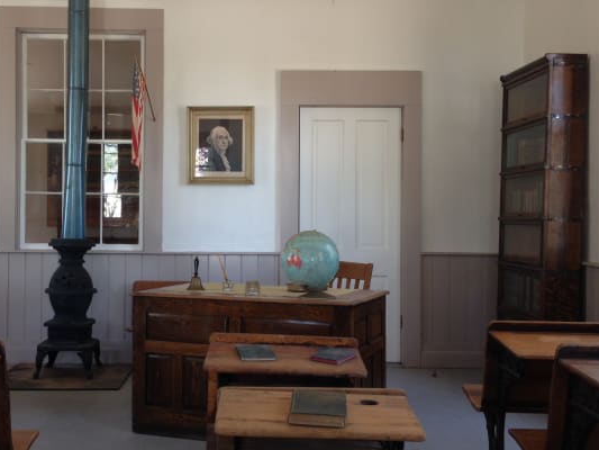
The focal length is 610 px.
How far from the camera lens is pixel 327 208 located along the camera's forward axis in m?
5.74

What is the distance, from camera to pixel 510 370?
2.76 m

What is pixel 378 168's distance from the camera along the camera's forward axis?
19.0 ft

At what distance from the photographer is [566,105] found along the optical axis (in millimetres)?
4711

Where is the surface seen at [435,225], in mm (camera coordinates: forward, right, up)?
(5788, 1257, -3)

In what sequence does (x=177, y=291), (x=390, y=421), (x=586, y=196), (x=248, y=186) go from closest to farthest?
(x=390, y=421)
(x=177, y=291)
(x=586, y=196)
(x=248, y=186)

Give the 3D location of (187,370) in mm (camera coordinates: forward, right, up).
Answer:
(3724, -697, -900)

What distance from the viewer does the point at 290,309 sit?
12.0ft

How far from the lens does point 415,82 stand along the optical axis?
18.8ft

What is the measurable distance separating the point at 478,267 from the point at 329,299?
2.63 m

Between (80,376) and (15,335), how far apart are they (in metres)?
0.93

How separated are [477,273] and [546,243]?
113cm

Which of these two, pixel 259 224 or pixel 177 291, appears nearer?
pixel 177 291

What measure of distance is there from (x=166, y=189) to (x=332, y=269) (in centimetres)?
233

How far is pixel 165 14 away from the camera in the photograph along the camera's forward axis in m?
5.55

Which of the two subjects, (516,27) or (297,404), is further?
(516,27)

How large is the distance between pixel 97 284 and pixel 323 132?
256 cm

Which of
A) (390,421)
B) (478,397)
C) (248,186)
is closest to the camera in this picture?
(390,421)

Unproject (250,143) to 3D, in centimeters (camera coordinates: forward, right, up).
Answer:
(561, -46, 76)

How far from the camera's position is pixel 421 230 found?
227 inches

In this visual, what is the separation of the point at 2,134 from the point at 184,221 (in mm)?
1881

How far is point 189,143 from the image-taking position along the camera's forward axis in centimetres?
555

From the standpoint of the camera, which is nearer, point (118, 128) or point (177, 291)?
point (177, 291)
